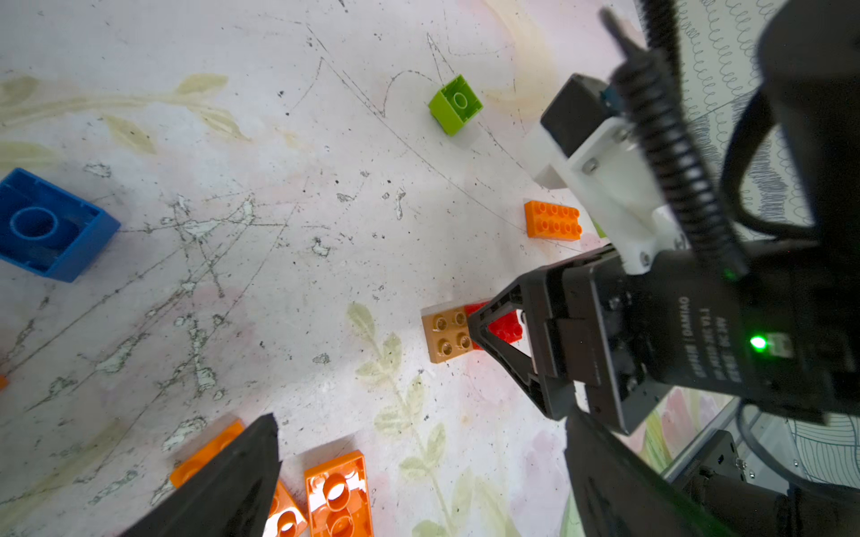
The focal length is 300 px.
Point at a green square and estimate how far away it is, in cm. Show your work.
Pixel: (455, 105)
Endpoints: (437, 120), (473, 91)
Size in the image = √((473 − 437)² + (120 − 91)²) = 46 px
Physical size ≈ 3.9 cm
Distance from the camera = focal length × physical size / size in the image = 300 × 3.9 / 46 = 25.4 cm
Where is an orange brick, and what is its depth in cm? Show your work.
Pixel: (551, 220)
Endpoints: (551, 239), (554, 204)
Size in the image = √((554 − 551)² + (239 − 204)²) = 35 px
Physical size ≈ 3.3 cm
Distance from the camera = focal length × physical size / size in the image = 300 × 3.3 / 35 = 28.3 cm
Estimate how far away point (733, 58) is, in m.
0.47
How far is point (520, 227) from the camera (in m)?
0.28
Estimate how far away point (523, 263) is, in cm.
27.8
